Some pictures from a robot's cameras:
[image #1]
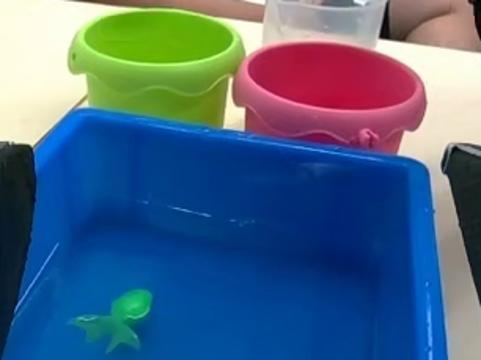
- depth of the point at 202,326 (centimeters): 29.2
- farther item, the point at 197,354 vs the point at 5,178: point at 197,354
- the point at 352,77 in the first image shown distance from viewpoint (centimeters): 40.1
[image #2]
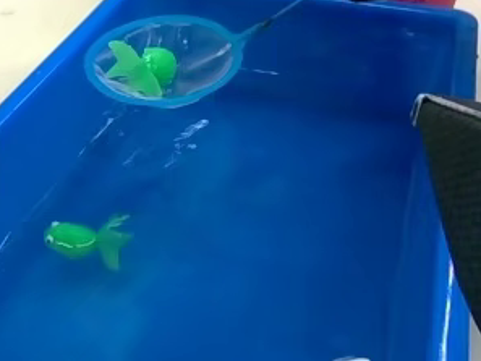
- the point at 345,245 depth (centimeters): 28.9
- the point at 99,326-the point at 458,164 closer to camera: point at 458,164
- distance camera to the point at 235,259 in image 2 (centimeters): 28.1
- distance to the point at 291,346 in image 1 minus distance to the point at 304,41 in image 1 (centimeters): -11.7
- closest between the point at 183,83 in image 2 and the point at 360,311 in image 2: point at 360,311 in image 2
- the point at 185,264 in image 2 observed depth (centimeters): 27.7
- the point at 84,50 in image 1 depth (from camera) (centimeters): 37.5
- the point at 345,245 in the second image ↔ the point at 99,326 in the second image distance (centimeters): 11.3
